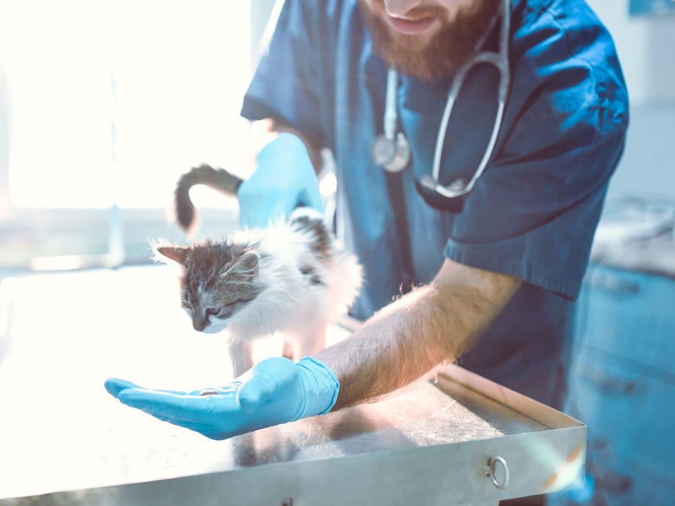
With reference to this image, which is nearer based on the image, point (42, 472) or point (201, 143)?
point (42, 472)

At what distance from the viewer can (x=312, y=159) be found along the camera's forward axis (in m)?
1.02

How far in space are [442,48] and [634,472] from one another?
133cm

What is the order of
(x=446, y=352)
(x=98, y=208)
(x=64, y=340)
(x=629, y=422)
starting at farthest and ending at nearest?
(x=629, y=422) → (x=98, y=208) → (x=64, y=340) → (x=446, y=352)

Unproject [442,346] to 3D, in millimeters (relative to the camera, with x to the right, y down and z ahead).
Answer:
(111, 99, 778)

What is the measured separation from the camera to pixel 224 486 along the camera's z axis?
54cm

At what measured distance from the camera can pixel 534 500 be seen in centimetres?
93

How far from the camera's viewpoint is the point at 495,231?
2.59 ft

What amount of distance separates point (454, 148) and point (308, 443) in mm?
404

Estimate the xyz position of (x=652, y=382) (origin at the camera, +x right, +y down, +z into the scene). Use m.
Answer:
(0.73, 0.30, 1.74)

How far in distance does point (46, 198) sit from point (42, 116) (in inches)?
5.9

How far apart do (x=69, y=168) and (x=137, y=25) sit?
0.22 metres

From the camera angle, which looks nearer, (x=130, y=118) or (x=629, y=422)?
(x=130, y=118)

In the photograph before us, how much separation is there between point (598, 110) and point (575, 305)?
276 millimetres

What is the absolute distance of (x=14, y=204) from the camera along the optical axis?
115 centimetres

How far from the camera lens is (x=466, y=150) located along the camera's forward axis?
2.76ft

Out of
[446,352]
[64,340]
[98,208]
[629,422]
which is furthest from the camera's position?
[629,422]

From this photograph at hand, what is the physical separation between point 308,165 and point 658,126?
158 cm

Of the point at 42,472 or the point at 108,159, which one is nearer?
the point at 42,472

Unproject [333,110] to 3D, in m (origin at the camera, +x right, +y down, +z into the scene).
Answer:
(-0.01, -0.20, 1.01)

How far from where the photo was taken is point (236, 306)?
711 mm

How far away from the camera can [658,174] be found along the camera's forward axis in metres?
2.18

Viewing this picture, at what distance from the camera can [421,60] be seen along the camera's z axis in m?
0.85
